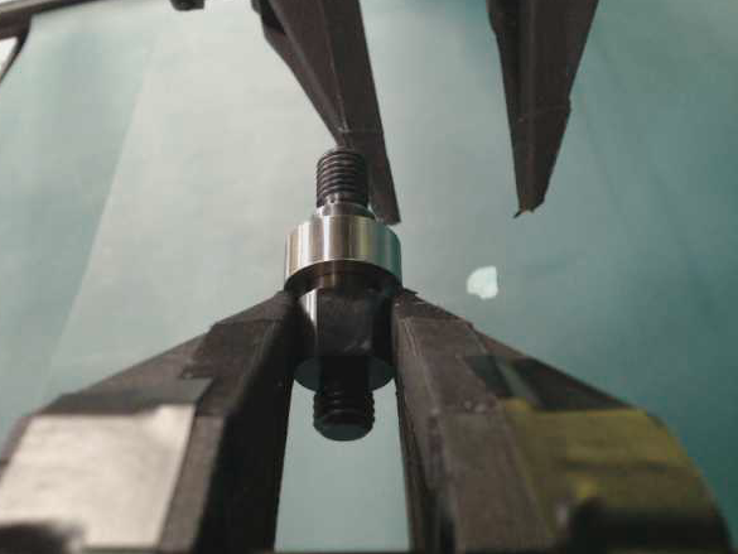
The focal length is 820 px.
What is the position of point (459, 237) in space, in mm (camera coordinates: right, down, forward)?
(38, -16, 344)

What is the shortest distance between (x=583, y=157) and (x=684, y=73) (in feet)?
0.244

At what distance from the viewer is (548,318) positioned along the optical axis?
0.302 m

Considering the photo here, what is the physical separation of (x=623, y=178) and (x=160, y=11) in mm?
375

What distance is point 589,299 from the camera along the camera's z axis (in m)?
0.304

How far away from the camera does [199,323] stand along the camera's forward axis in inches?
13.48

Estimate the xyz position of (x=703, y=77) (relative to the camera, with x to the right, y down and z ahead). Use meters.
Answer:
(0.156, -0.093, 0.385)

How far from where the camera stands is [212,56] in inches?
20.26

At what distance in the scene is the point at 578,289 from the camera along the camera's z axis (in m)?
0.309

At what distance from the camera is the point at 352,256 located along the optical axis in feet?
0.521

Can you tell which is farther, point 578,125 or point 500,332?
point 578,125

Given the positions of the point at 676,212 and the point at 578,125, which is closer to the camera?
the point at 676,212

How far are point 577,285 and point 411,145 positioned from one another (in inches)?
4.92

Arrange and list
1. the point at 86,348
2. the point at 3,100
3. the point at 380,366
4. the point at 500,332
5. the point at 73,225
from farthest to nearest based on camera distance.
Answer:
the point at 3,100
the point at 73,225
the point at 86,348
the point at 500,332
the point at 380,366

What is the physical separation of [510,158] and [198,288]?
15.2 centimetres

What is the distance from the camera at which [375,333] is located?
154 mm

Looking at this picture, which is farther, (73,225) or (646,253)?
(73,225)

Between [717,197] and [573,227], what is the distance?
5.7cm

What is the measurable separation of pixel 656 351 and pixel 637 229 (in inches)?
2.47

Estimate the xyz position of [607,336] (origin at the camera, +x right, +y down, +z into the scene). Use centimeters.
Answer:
(8.4, 2.1, 29.0)

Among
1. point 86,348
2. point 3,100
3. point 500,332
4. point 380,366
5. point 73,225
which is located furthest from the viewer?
point 3,100

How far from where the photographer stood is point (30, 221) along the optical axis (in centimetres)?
42.9

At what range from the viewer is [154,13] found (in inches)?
22.90
